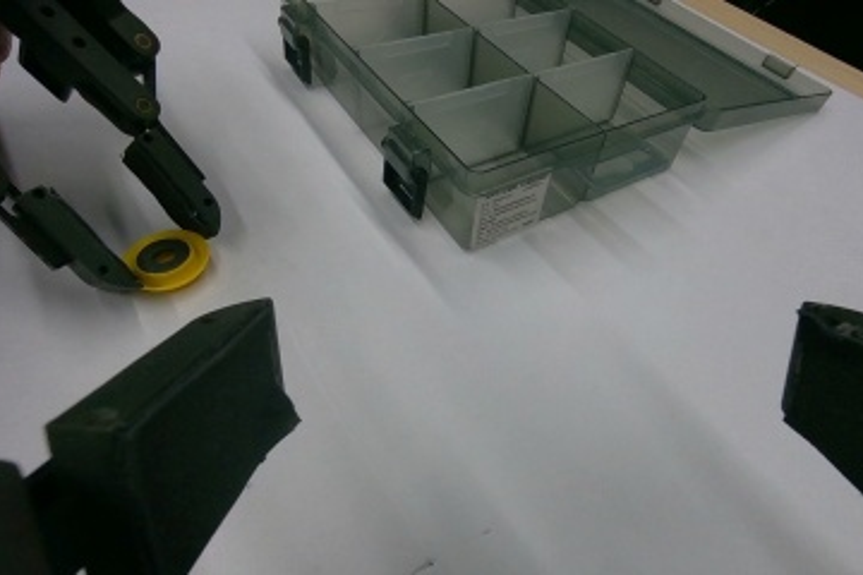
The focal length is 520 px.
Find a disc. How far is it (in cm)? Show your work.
Position in the image: (171, 281)
Edge pixels: (139, 277), (202, 239)
Size in the image = sqrt((202 - 139)^2 + (277 - 239)^2) = 74 px
Actual size ≈ 2.5 cm
Distance from the camera = focal length * actual size / size in the image = 520 * 2.5 / 74 = 17.6 cm
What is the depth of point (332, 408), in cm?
16.5
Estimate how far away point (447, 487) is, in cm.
15.3
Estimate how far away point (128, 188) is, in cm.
21.7
